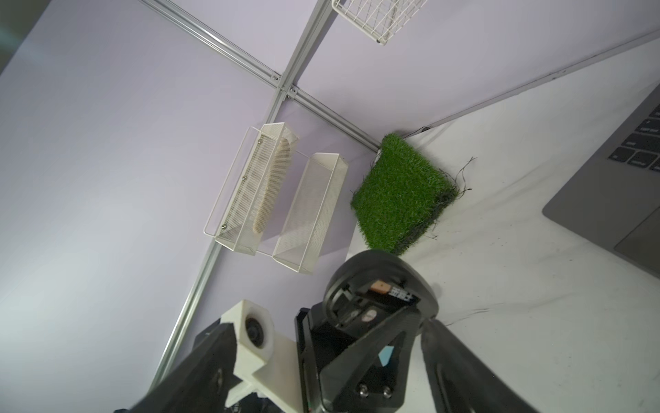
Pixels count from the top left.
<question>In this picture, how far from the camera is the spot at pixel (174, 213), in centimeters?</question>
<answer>63.3 centimeters</answer>
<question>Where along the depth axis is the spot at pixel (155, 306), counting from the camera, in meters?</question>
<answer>0.613 meters</answer>
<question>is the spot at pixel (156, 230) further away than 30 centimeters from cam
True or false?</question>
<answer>true</answer>
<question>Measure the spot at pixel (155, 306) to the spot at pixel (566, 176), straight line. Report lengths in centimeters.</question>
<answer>89.8 centimeters</answer>
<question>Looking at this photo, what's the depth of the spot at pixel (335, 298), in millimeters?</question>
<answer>140 millimeters</answer>
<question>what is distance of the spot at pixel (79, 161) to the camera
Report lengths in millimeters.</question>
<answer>559 millimeters</answer>
